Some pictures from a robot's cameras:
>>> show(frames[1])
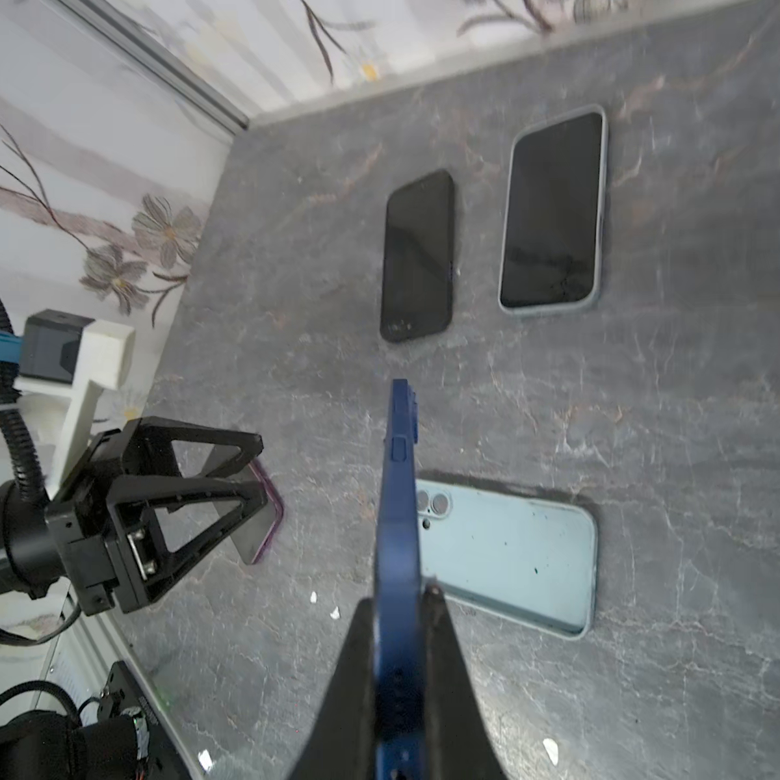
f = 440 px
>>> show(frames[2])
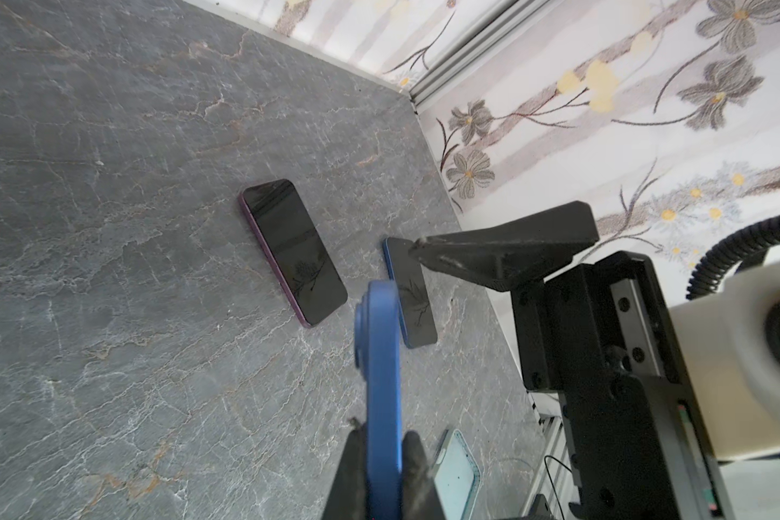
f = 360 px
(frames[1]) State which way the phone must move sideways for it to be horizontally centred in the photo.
left
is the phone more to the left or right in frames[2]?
left
